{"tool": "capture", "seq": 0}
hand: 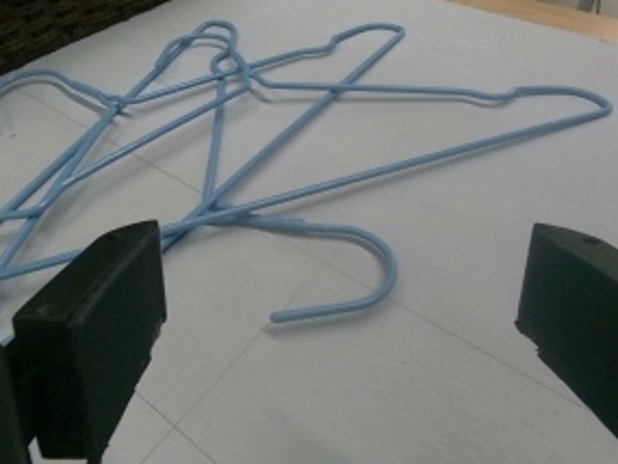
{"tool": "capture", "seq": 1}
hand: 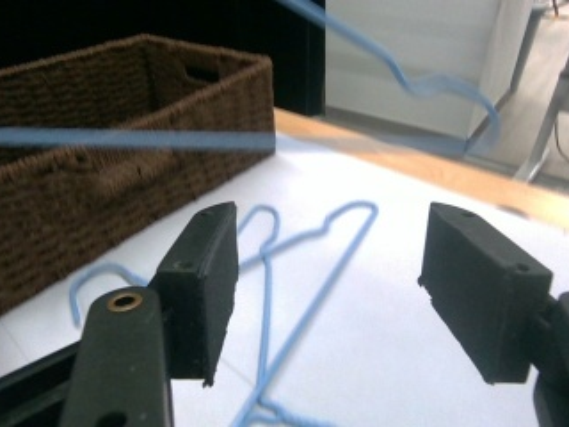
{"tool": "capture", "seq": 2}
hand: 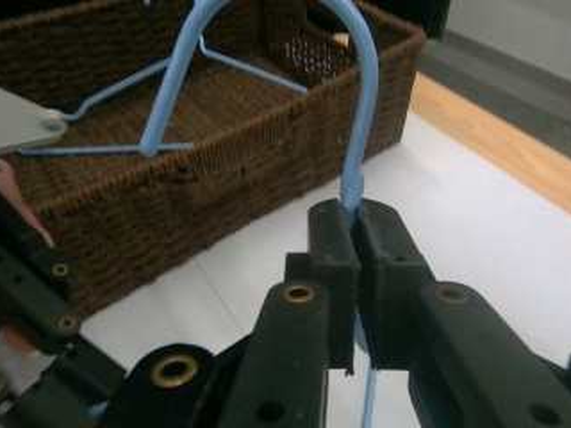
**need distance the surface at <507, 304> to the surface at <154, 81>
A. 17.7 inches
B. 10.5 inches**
A

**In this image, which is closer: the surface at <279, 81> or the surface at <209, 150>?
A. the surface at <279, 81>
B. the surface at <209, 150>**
B

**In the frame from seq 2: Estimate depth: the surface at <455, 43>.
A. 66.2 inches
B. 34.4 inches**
A

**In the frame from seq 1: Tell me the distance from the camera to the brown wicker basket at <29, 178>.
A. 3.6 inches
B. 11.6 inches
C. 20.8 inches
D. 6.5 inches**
B

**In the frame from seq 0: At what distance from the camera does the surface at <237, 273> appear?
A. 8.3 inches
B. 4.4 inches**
A

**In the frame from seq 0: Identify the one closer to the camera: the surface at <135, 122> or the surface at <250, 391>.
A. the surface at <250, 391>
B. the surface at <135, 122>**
A

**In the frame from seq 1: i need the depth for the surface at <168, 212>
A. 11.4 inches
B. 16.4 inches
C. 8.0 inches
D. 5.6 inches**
B

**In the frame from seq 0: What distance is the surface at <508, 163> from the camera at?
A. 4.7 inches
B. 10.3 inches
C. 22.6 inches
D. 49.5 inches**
B

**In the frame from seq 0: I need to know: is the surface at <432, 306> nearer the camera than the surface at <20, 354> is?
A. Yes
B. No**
B

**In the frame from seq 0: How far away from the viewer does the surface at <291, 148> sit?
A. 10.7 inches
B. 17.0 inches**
A

